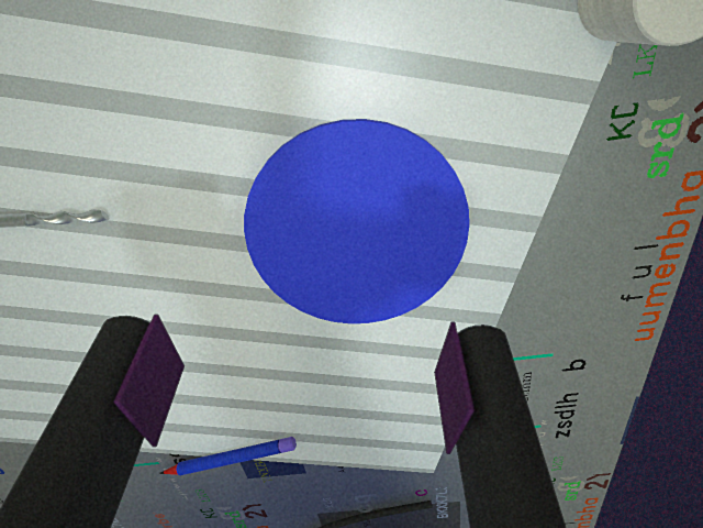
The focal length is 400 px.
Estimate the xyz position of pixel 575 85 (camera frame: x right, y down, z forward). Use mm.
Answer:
(85, -68, 152)

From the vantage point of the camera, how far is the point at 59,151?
6.42 inches

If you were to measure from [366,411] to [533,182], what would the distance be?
0.165m

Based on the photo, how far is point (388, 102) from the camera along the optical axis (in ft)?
0.507

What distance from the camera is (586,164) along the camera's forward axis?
0.168 meters

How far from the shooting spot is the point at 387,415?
0.824ft

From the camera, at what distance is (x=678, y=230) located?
0.607 ft

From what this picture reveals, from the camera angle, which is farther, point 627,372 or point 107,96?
point 627,372

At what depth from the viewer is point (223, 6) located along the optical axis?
138 mm

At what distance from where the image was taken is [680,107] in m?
0.157

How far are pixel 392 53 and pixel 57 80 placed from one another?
4.95 inches

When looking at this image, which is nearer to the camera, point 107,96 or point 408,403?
point 107,96

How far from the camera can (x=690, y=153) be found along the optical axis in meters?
0.166

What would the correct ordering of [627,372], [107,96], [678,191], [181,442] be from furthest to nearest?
[181,442], [627,372], [678,191], [107,96]

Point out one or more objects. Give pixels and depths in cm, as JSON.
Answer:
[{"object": "pen", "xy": [233, 457], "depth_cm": 26.1}, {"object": "coaster", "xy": [356, 221], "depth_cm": 17.6}]

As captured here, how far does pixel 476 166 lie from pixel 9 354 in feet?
0.869

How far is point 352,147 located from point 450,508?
291mm

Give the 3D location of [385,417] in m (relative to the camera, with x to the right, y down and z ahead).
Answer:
(0.021, 0.097, 0.252)
